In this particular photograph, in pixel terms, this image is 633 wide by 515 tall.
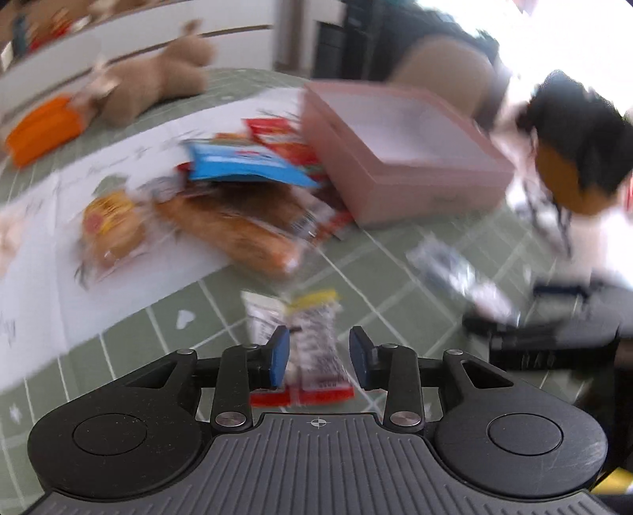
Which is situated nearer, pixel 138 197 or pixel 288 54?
pixel 138 197

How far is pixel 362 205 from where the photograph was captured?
241 millimetres

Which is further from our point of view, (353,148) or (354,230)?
(354,230)

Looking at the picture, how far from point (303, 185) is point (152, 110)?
381 mm

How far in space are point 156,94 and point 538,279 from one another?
0.595m

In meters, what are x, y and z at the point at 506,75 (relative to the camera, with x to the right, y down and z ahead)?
(1.283, -1.252, 1.390)

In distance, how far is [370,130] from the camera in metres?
0.387

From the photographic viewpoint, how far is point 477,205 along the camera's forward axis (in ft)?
0.945

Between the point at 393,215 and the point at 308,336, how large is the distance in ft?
0.460

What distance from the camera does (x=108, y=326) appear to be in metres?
0.183

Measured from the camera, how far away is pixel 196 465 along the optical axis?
0.150 ft

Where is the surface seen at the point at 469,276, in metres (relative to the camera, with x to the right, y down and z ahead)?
(0.142, 0.013, 0.248)

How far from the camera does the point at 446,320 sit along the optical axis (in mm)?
218

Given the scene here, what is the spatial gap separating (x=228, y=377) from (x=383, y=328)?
153mm

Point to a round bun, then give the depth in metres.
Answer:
(111,226), 0.195 metres

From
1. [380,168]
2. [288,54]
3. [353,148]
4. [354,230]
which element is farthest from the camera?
[288,54]

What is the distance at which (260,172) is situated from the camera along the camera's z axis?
0.658 ft

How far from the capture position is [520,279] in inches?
9.99
